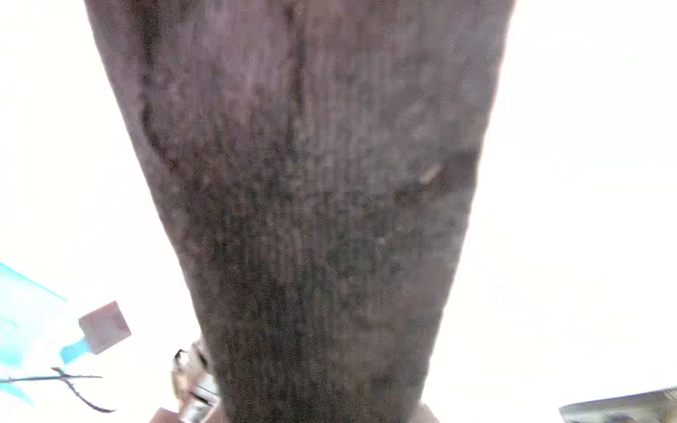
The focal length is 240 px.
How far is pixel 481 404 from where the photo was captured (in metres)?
0.28

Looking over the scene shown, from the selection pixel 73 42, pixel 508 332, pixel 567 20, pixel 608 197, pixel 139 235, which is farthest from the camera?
pixel 139 235

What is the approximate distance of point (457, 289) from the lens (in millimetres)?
202

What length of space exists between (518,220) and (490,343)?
134 millimetres

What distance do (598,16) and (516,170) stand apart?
0.07m

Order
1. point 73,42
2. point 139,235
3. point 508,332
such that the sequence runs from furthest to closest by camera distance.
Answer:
1. point 139,235
2. point 508,332
3. point 73,42

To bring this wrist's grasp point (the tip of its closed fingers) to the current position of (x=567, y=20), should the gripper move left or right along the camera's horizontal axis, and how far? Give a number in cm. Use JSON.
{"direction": "right", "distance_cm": 10.5}

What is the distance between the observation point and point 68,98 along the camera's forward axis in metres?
0.20

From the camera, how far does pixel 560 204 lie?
0.481 ft

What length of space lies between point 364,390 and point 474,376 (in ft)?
0.92

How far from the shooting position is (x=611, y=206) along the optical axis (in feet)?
0.46

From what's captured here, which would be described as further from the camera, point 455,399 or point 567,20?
point 455,399

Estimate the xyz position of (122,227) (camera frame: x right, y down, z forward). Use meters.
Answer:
(-0.244, 0.018, 0.275)

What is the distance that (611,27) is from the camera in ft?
0.34

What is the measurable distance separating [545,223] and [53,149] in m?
0.43

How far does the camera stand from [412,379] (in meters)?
0.06

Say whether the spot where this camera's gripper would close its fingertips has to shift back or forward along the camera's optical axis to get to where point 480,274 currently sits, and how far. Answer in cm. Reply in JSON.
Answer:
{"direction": "forward", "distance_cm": 9.3}

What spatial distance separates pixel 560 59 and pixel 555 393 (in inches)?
11.82

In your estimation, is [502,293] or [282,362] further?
[502,293]

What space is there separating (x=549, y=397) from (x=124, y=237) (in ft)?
1.65

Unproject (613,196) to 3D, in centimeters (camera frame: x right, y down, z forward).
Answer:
(16.4, -0.8, 13.8)

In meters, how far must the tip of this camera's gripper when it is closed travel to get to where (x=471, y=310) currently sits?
0.17

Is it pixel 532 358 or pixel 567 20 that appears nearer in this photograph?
pixel 567 20

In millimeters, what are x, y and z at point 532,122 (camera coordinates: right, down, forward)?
(109, -45, 129)

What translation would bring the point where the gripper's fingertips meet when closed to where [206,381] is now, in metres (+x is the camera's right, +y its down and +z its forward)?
(-0.099, 0.073, 0.090)

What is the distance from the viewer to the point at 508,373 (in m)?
0.24

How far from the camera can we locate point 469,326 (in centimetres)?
22.1
